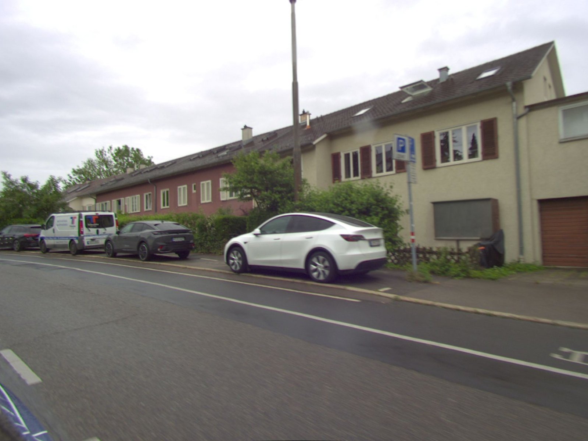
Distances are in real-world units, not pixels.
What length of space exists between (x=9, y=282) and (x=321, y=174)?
40.7 ft

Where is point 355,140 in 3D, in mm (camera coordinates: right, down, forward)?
(2922, -3678, 17230)

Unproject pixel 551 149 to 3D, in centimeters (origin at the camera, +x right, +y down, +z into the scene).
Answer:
(851, -228, 1195)

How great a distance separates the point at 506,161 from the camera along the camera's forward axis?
42.0 feet

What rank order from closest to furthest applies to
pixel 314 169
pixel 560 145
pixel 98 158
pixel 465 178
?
pixel 560 145, pixel 465 178, pixel 314 169, pixel 98 158

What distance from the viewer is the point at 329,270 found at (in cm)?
806

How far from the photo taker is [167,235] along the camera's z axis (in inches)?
527

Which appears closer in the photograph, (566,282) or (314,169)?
(566,282)

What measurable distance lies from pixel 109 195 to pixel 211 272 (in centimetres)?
2922

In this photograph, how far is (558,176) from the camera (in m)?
11.8

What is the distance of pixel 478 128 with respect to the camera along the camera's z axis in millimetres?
13501

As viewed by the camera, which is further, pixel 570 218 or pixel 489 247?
pixel 570 218

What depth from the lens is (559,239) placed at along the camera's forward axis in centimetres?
1198

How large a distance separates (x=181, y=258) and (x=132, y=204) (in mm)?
21201

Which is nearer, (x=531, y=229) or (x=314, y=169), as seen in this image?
(x=531, y=229)

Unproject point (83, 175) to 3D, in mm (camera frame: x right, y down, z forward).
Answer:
(-29777, -6186, 52401)

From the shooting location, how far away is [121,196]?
110ft

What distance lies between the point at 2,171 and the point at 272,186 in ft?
82.5

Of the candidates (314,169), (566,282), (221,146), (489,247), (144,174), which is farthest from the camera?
(144,174)

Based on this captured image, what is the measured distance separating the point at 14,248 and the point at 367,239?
20828mm

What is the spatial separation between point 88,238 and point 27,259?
2.57 meters

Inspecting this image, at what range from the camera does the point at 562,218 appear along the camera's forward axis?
1193 cm

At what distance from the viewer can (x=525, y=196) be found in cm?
1237
